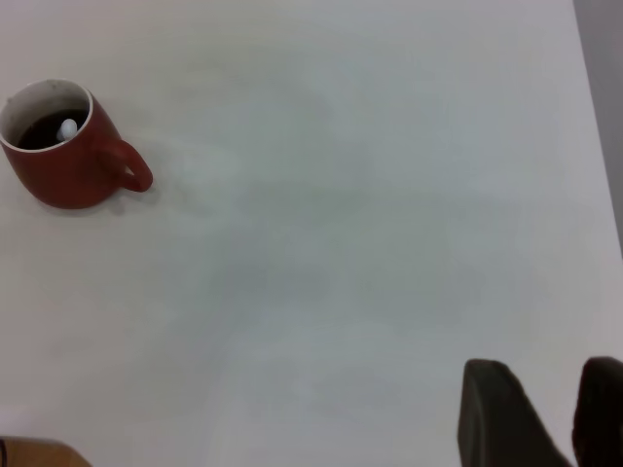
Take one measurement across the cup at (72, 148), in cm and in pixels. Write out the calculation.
True size ≈ 9.8 cm
Edges: (24, 186), (110, 119)
Apparent size = √((110 - 24)² + (186 - 119)²) = 109 px
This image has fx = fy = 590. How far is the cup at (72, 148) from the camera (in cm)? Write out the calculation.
Depth = focal length × true size / apparent size = 590 × 9.8 / 109 = 53.0 cm
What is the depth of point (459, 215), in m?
0.555
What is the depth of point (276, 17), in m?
0.680
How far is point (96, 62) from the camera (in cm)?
64.1
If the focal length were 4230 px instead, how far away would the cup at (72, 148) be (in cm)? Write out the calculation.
Depth = focal length × true size / apparent size = 4230 × 9.8 / 109 = 380.3 cm
